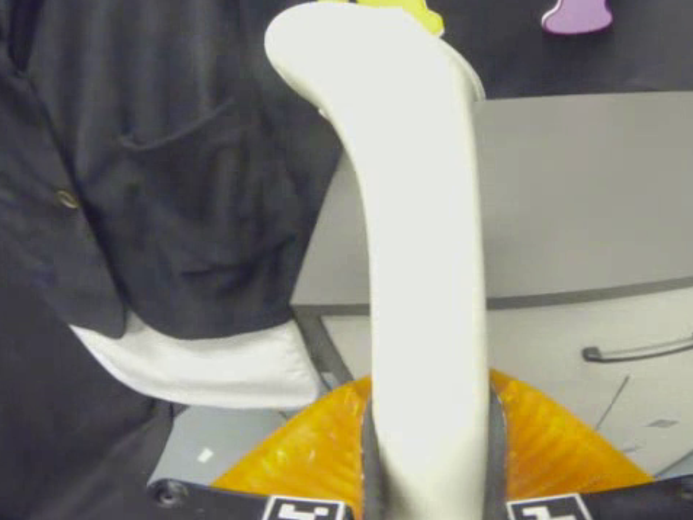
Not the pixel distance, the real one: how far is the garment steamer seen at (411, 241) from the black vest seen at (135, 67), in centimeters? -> Roughly 30.3 centimeters in a straight line.
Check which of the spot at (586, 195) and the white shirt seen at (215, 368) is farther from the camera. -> The white shirt seen at (215, 368) lies farther out.
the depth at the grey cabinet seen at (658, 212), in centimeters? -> 31.1 centimeters.
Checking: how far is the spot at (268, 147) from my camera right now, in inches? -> Somewhere near 14.8 inches.
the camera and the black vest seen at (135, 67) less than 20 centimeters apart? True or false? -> false
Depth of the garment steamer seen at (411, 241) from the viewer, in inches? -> I'd estimate 5.0 inches.
